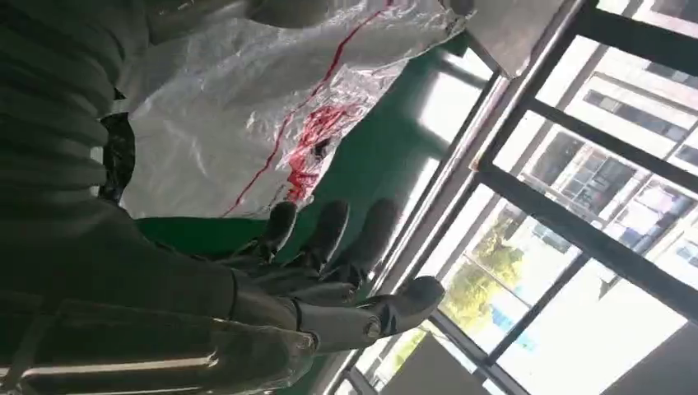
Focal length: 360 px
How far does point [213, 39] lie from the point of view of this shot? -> about 23.5 cm
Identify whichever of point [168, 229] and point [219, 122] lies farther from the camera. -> point [168, 229]
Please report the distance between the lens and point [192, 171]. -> about 29.6 cm
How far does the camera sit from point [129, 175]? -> about 27.3 cm
